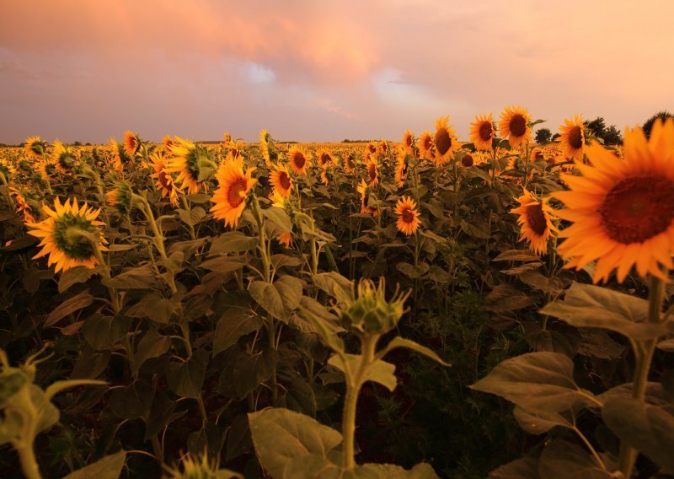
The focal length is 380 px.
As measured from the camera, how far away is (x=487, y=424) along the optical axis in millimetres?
2182

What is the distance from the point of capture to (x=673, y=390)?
1.09 meters

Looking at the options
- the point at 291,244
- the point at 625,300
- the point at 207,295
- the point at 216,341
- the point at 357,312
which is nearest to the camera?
the point at 357,312

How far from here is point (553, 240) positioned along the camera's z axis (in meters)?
2.46

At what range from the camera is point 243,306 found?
6.87 ft

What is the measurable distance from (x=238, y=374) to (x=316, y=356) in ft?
1.53

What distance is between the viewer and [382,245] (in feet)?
12.7

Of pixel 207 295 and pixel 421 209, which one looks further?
pixel 421 209

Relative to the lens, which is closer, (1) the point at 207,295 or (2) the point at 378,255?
(1) the point at 207,295

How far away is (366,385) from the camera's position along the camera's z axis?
3.44m

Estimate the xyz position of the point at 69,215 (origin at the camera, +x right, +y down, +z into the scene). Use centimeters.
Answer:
(-155, -14, 218)

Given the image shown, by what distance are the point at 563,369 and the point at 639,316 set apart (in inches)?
11.6

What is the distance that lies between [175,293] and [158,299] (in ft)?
0.35

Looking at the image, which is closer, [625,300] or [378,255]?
[625,300]

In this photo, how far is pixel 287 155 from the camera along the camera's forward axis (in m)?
6.46

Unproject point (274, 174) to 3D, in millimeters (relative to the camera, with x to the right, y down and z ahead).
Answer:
(-726, -745, 4359)

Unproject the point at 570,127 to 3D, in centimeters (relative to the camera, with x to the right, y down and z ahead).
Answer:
(280, -134, 452)

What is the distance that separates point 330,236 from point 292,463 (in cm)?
188

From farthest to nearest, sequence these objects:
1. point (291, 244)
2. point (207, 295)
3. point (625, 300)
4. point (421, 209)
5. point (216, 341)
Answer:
point (421, 209)
point (291, 244)
point (207, 295)
point (216, 341)
point (625, 300)

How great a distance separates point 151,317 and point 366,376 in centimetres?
136

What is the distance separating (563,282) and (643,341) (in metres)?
1.37

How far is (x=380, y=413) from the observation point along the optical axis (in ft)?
8.32

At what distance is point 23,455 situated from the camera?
2.47 feet
